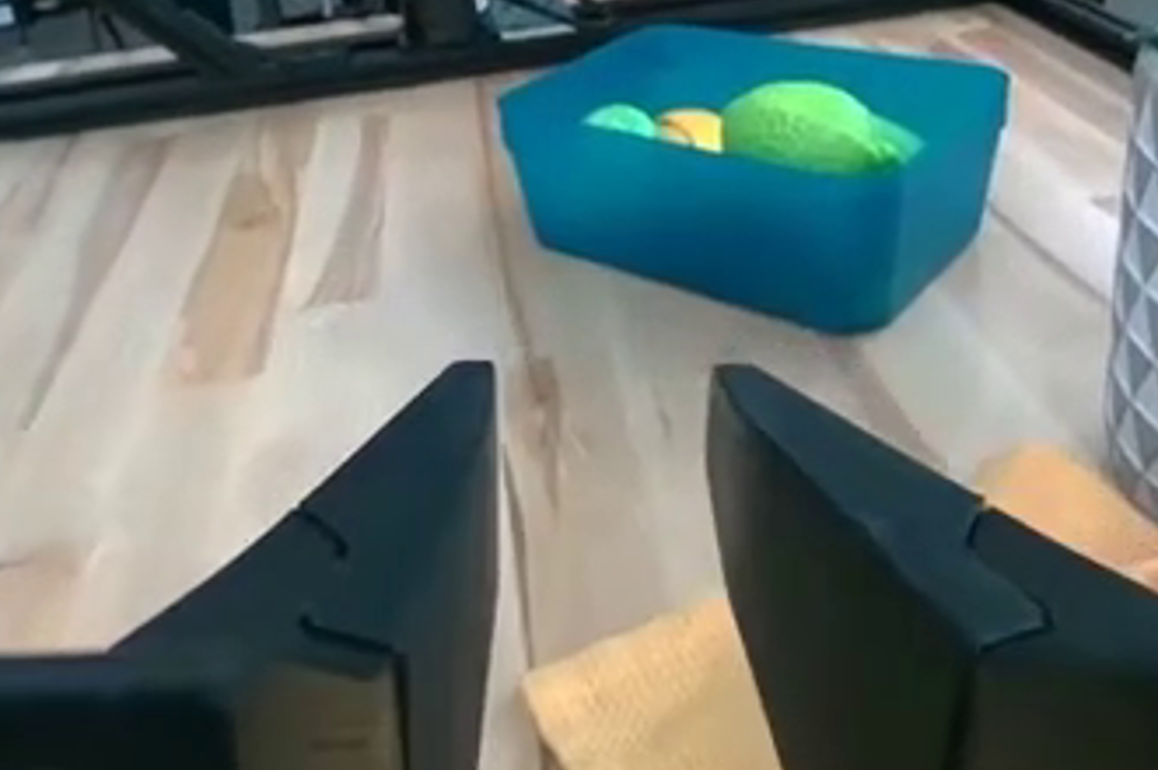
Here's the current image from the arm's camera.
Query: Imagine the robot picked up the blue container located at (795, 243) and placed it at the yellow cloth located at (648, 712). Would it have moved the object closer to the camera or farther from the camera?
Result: closer
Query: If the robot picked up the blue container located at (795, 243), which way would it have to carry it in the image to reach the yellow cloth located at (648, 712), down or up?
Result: down
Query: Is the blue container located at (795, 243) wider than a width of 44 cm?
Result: no
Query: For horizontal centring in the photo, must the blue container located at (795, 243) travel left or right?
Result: left
